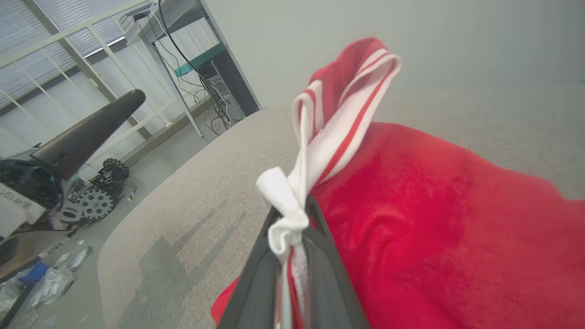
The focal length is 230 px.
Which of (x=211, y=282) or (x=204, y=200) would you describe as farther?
(x=204, y=200)

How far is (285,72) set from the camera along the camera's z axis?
78.9 cm

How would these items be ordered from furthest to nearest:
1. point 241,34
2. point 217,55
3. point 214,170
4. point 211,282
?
point 217,55, point 241,34, point 214,170, point 211,282

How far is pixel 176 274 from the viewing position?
0.264 metres

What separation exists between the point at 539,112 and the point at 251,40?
2.649ft

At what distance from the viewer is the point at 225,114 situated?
5.028 ft

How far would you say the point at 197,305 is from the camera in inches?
8.57

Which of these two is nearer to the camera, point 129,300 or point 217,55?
point 129,300

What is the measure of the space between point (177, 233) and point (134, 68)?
89.55 inches

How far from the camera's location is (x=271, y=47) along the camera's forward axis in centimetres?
75.1

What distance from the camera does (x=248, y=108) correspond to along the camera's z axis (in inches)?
61.22

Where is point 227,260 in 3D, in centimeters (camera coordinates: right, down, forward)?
(-6.9, 8.3, 24.2)

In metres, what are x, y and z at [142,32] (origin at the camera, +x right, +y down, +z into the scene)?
(-0.844, -0.853, 1.247)

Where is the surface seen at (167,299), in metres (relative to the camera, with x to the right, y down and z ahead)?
(-0.135, 0.127, 0.243)

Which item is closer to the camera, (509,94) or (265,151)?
(509,94)

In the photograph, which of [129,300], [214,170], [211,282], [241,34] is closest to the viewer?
[211,282]

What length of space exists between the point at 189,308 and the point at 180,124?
7.781 ft

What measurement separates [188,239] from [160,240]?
0.213 ft

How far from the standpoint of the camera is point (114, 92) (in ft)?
6.337

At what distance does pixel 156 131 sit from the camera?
215.0cm

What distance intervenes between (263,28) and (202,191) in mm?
608

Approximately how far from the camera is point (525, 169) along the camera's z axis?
6.45 inches

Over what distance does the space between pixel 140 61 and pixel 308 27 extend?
6.499ft
